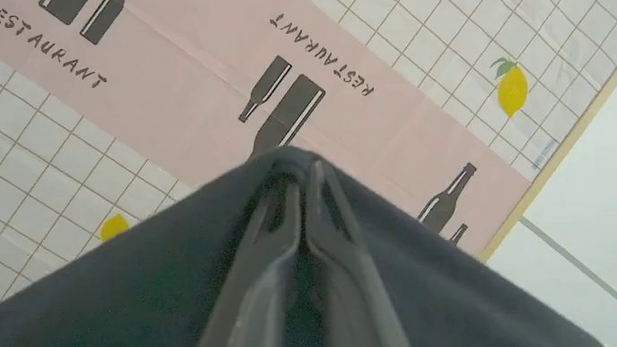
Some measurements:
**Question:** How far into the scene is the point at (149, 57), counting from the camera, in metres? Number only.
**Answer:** 0.551

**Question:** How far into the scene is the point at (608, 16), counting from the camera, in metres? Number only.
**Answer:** 0.661

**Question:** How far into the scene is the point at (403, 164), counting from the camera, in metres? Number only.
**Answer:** 0.640

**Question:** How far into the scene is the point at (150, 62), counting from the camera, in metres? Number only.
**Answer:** 0.553

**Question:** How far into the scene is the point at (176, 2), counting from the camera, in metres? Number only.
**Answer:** 0.542

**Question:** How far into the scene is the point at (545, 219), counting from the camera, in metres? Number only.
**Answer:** 0.819

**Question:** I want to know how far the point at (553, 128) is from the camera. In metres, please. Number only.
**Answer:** 0.677

